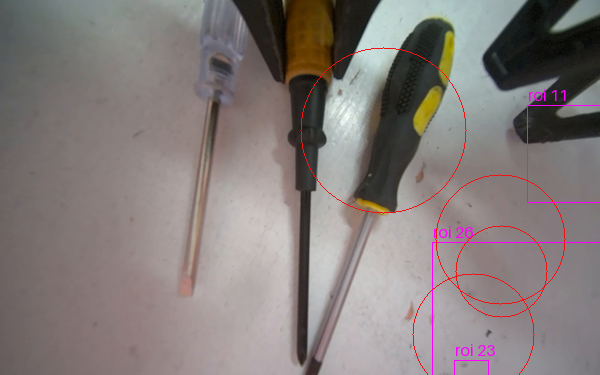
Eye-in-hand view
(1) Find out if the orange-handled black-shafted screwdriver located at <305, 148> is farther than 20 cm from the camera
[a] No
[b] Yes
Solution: a
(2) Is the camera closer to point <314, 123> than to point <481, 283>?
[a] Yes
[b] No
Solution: a
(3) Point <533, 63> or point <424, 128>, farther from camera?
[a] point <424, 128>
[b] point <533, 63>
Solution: a
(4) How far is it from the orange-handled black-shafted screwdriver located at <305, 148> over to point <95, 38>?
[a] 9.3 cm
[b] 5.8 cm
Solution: a
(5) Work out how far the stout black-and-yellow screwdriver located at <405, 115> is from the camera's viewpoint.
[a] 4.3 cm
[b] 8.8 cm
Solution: b
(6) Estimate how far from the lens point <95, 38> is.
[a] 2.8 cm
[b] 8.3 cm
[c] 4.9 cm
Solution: b
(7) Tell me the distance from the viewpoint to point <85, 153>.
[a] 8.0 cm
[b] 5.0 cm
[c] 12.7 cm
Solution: a
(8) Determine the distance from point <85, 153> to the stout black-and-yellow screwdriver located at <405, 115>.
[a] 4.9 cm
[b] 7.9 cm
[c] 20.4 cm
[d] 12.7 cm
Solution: d
